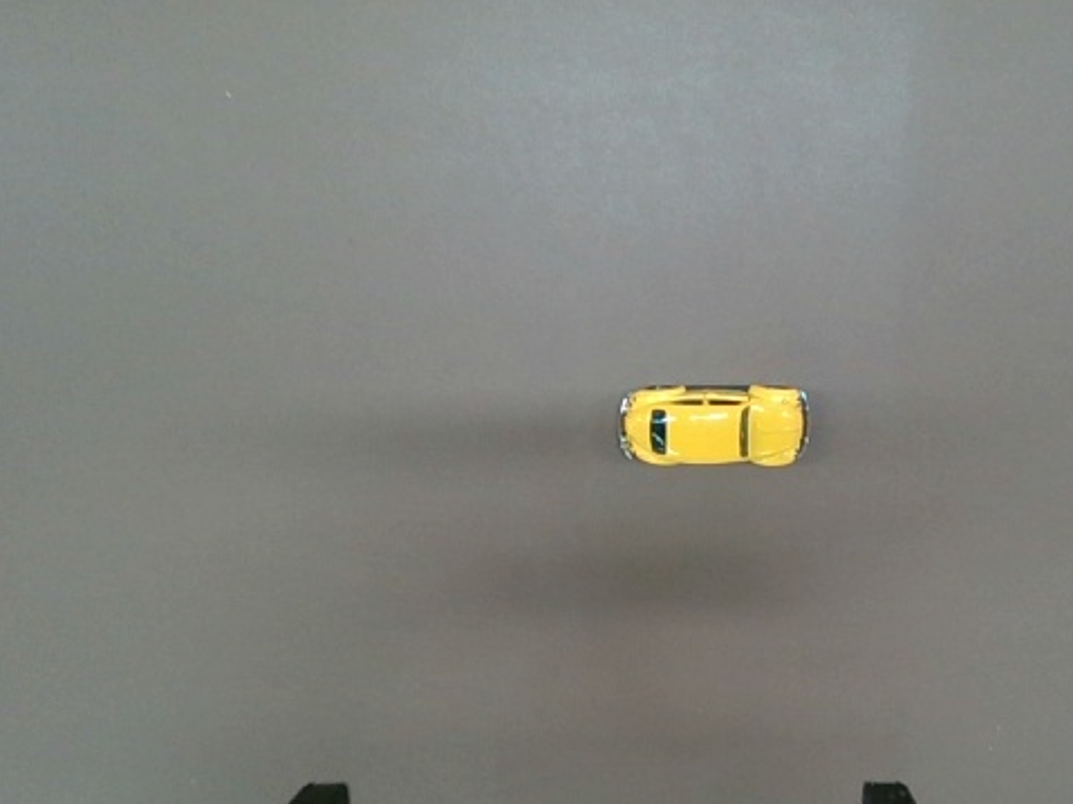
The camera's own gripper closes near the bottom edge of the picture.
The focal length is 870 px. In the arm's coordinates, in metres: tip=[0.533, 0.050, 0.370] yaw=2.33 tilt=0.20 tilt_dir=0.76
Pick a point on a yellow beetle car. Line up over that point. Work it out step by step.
Yellow beetle car: at (673, 424)
Going straight down, the gripper lands at: (644, 406)
Gap right in the image ≈ 0.016 m
Gap up in the image ≈ -0.009 m
Image right, in the arm's axes = (cos(yaw), sin(yaw)) = (cos(2.33), sin(2.33)) = (-0.688, 0.725)
Image up, in the arm's axes = (-sin(yaw), cos(yaw)) = (-0.725, -0.688)
Move = gap right × image right + gap up × image up = 0.016 × (-0.688, 0.725) + (-0.009) × (-0.725, -0.688) = (-0.004, 0.018) m
Target = tip + move = (0.533, 0.050) + (-0.004, 0.018) = (0.529, 0.068) m
Distance to move = √((-0.004)² + 0.018²) = 0.018 m
Lined up before the move (within 0.02 m)? 0.018 < 0.02, so yes
